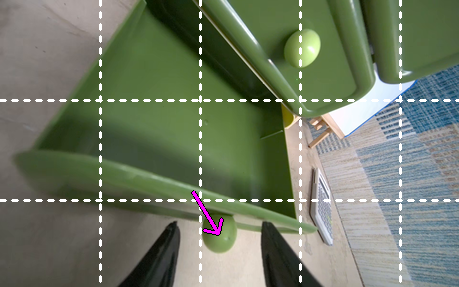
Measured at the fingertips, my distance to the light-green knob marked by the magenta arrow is 3 mm.
